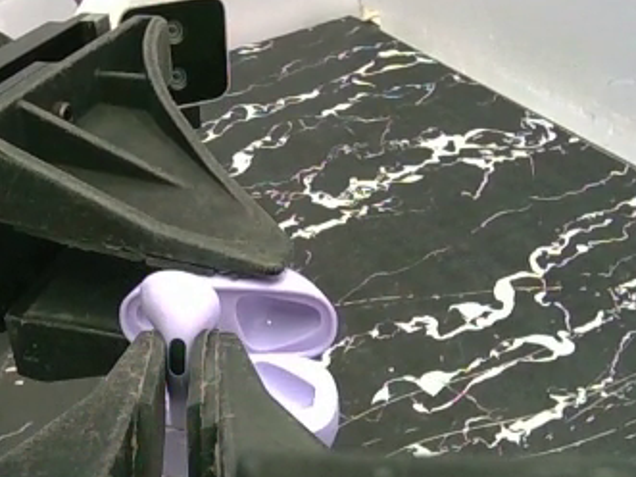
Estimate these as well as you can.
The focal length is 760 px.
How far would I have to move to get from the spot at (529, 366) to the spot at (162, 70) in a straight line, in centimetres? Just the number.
27.9

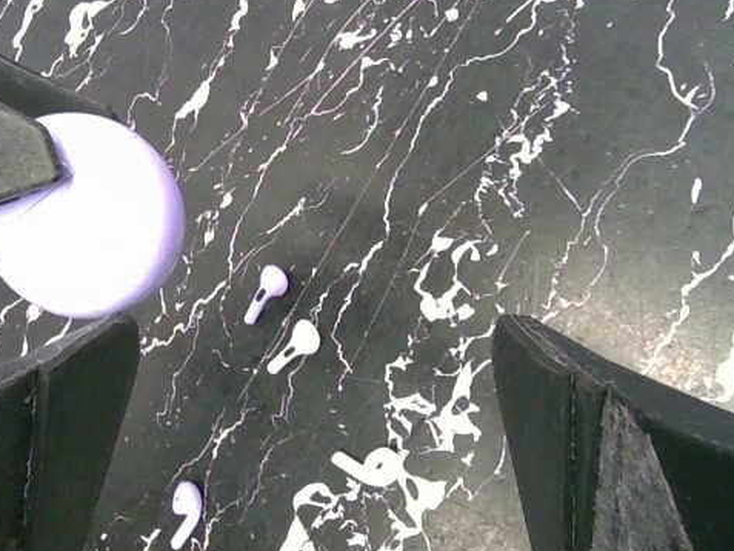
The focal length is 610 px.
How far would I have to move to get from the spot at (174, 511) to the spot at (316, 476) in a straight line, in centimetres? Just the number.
8.3

